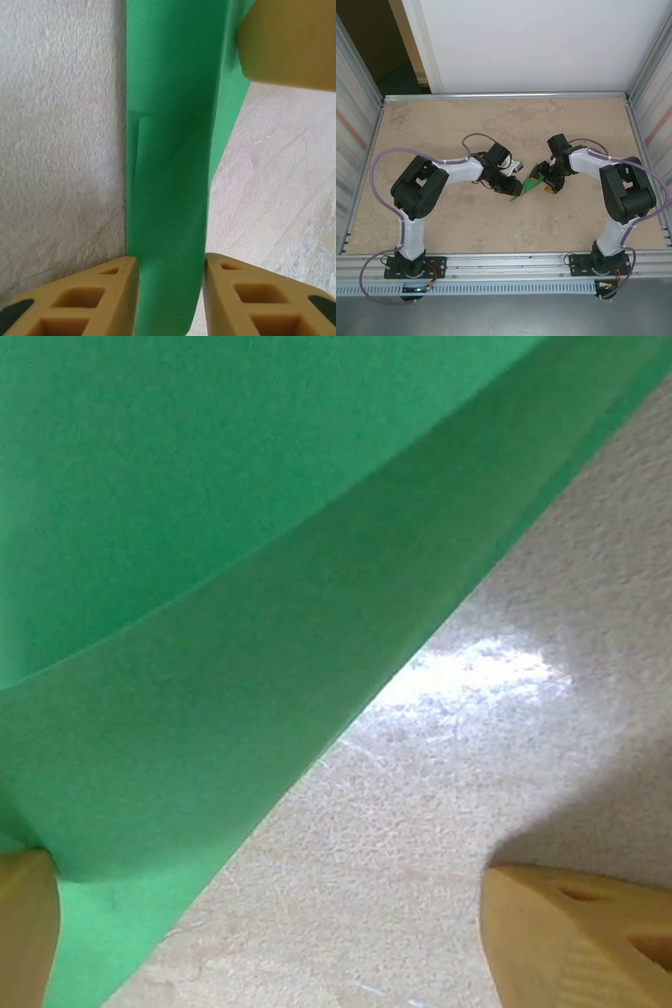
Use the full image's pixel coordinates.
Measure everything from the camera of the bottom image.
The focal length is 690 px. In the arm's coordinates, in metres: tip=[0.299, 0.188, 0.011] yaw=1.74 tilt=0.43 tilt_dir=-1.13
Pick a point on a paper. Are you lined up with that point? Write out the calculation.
Paper: at (243, 563)
Where the gripper would land: (294, 852)
Error right in the picture ≈ -0.006 m
Error up in the picture ≈ 0.046 m
Picture right, in the arm's axes = (cos(yaw), sin(yaw)) = (cos(1.74), sin(1.74)) = (-0.168, 0.986)
Picture up, in the arm's axes = (-sin(yaw), cos(yaw)) = (-0.986, -0.168)
Move = error right * picture right + error up * picture up = -0.006 * (-0.168, 0.986) + 0.046 * (-0.986, -0.168) = (-0.044, -0.014) m
New position = tip + move = (0.299, 0.188) + (-0.044, -0.014) = (0.255, 0.174) m
Length of the move = sqrt((-0.044)^2 + (-0.014)^2) = 0.046 m
Lined up (within 0.02 m)? 0.046 >= 0.02, so no
